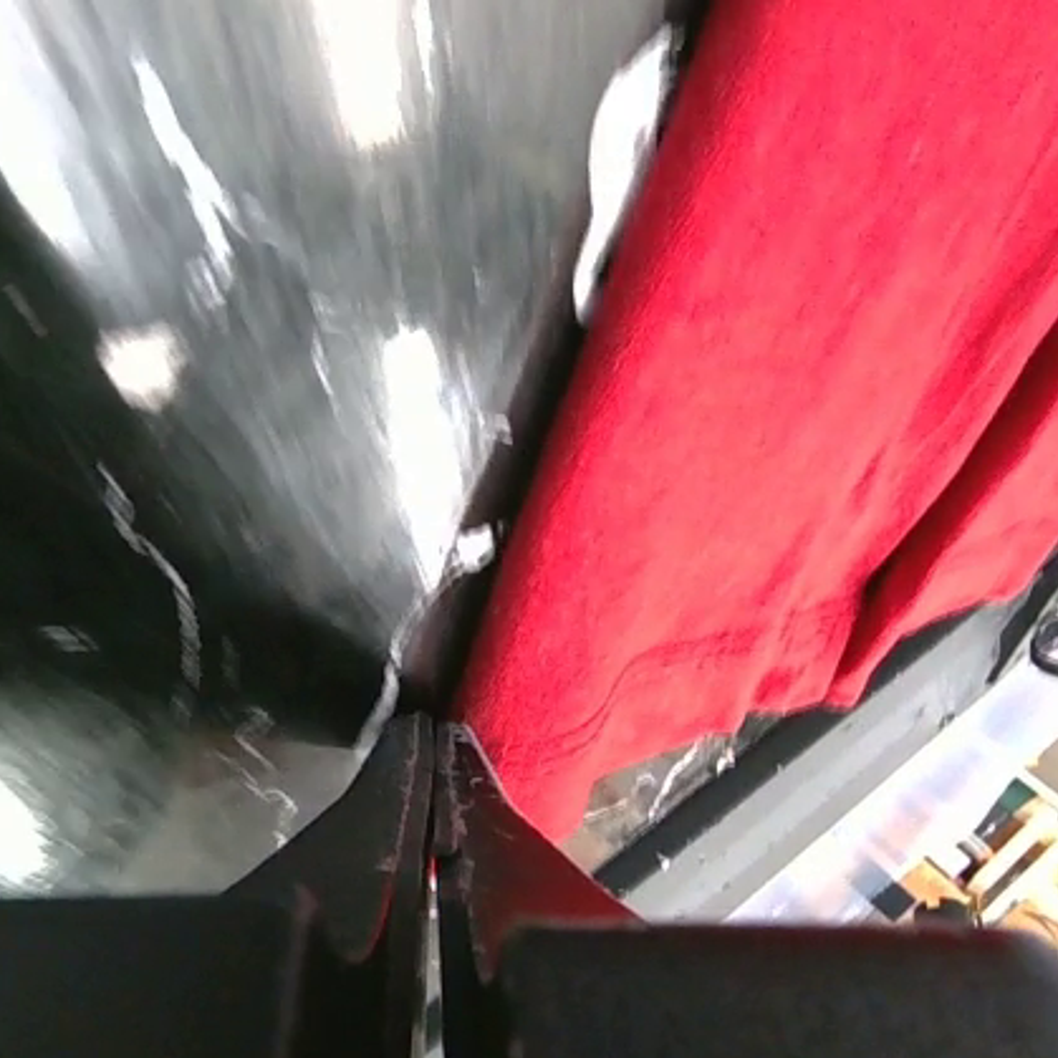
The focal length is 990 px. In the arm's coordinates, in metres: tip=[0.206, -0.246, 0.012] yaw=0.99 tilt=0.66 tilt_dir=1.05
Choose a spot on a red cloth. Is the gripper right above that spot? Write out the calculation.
Red cloth: at (938, 233)
Where the gripper would land: (419, 728)
Offset right in the image: about 0.092 m
Offset up in the image: about 0.055 m
Image right, in the arm's axes = (cos(yaw), sin(yaw)) = (cos(0.99), sin(0.99)) = (0.549, 0.836)
Image up, in the arm's axes = (-sin(yaw), cos(yaw)) = (-0.836, 0.549)
Move = offset right * image right + offset up * image up = 0.092 * (0.549, 0.836) + 0.055 * (-0.836, 0.549) = (0.005, 0.107) m
Goal = tip + move = (0.206, -0.246) + (0.005, 0.107) = (0.211, -0.139) m
Length of the move = sqrt(0.005^2 + 0.107^2) = 0.107 m
Lined up (within 0.02 m)? 0.107 >= 0.02, so no
